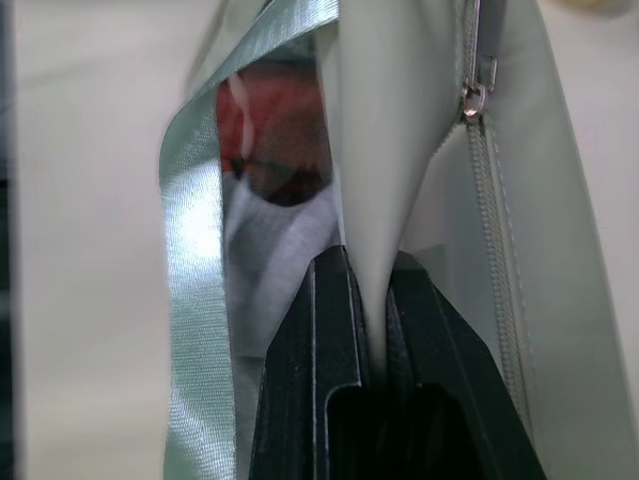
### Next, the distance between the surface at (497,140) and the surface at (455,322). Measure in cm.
About 5.5 centimetres.

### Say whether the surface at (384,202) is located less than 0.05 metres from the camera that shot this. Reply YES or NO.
NO.

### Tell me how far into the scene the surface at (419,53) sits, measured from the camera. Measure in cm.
About 8.3 centimetres.

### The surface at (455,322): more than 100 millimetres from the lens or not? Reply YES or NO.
NO.

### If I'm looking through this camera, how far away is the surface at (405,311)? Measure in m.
About 0.065 metres.

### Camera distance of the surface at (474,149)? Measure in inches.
About 3.9 inches.

